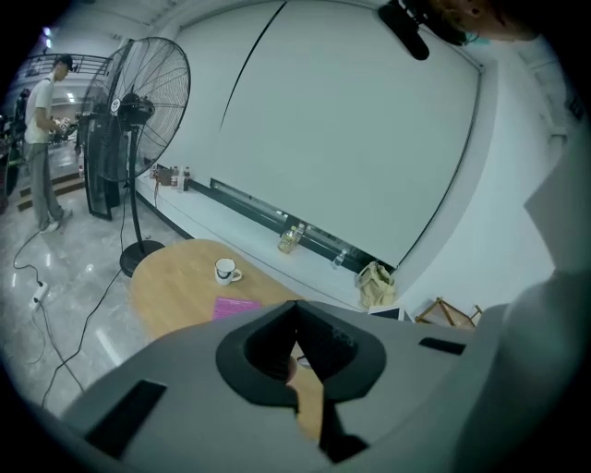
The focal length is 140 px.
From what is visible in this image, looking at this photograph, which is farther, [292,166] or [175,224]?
[175,224]

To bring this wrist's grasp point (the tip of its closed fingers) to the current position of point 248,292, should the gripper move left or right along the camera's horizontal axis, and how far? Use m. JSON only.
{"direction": "left", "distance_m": 0.200}

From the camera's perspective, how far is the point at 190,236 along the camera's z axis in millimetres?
1153

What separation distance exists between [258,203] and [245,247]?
20.22 inches

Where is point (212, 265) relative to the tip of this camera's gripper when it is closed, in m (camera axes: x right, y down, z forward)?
(-0.383, 0.085, 0.468)

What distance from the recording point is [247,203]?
4.333 ft

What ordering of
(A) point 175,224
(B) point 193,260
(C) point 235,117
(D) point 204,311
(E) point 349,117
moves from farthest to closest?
(A) point 175,224, (C) point 235,117, (E) point 349,117, (B) point 193,260, (D) point 204,311

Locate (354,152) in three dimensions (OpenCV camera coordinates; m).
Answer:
(0.366, -0.511, 0.753)

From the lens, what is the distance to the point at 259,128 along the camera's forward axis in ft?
2.732

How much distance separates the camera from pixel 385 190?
2.566 ft

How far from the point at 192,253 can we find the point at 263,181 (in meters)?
0.669

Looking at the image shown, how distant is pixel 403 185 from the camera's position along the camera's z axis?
2.421 feet

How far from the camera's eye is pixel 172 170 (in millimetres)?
1064

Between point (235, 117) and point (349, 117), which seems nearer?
point (349, 117)

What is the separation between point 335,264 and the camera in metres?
1.054

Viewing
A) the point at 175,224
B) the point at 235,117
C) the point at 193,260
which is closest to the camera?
the point at 193,260

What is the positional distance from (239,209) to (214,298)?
3.110ft

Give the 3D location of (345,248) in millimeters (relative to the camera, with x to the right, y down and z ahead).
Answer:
(467, 125, 1234)

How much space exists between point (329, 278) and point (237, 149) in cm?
118.5

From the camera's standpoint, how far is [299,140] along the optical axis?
80.6 cm

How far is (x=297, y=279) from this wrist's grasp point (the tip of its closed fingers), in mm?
865

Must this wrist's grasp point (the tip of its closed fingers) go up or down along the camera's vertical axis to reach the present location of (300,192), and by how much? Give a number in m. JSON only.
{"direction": "up", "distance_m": 0.346}

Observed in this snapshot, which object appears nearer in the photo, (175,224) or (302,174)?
(302,174)

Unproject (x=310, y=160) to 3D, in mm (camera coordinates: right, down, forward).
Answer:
(102, -486, 836)

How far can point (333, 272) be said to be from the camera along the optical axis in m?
1.029

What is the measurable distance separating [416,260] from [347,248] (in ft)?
1.883

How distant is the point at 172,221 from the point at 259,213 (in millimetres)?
943
